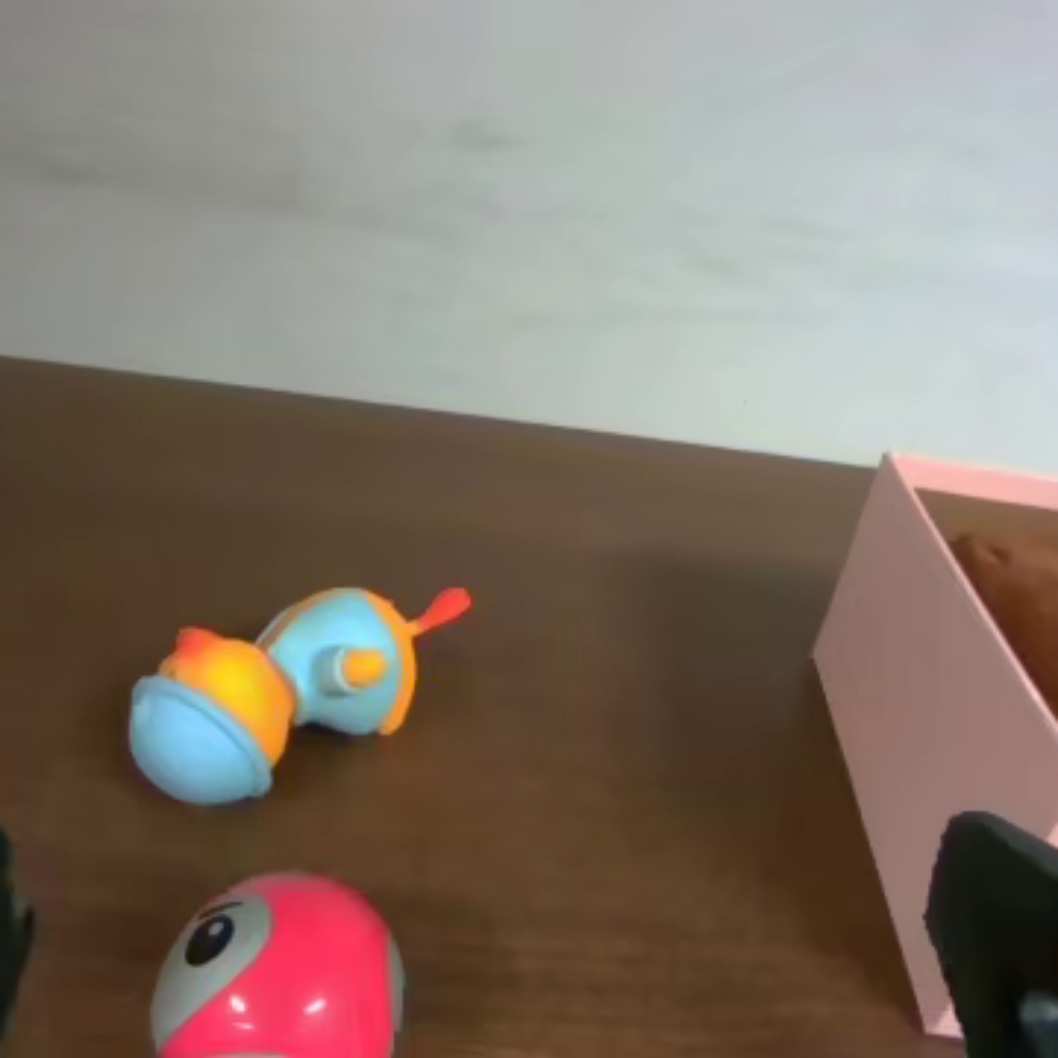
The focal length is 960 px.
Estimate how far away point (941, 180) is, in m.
0.545
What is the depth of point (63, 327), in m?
0.624
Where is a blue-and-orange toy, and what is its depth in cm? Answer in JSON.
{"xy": [324, 674], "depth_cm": 33.0}
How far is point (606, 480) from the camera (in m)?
0.572
